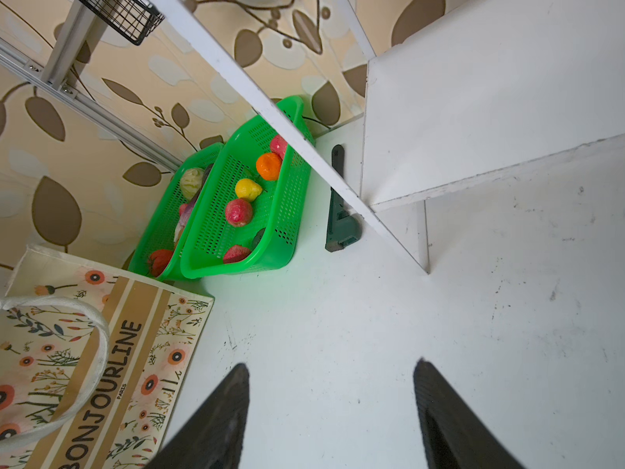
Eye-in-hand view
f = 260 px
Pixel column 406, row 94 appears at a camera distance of 0.240 m.
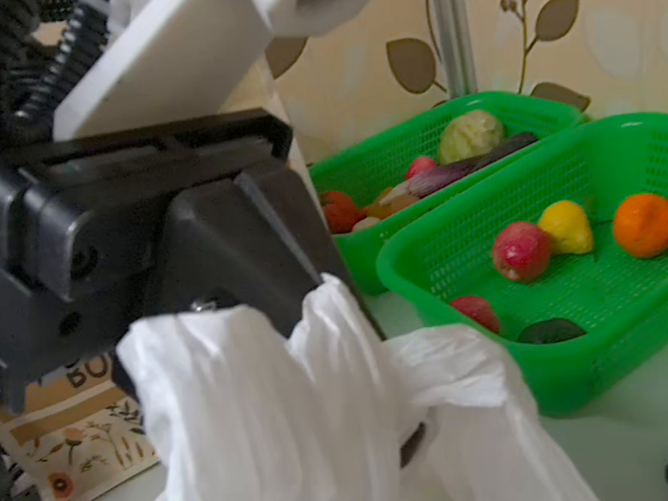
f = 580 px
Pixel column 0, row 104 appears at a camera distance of 0.131 m.
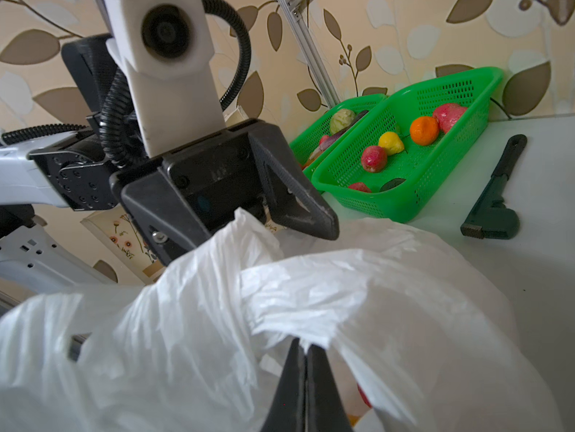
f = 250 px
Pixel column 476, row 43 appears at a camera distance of 0.443 m.
